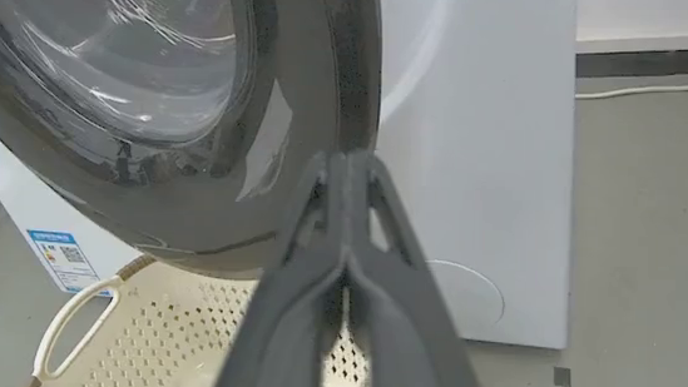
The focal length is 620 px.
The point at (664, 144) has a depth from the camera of 83.8 cm.
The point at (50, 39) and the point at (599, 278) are 61.2 cm apart.
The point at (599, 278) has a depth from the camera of 69.7 cm.
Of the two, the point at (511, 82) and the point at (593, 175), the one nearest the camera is the point at (511, 82).
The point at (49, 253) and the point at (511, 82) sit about 58.8 cm from each other.
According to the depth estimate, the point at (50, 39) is 51.7 cm from the camera.
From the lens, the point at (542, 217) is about 50.0 cm away.
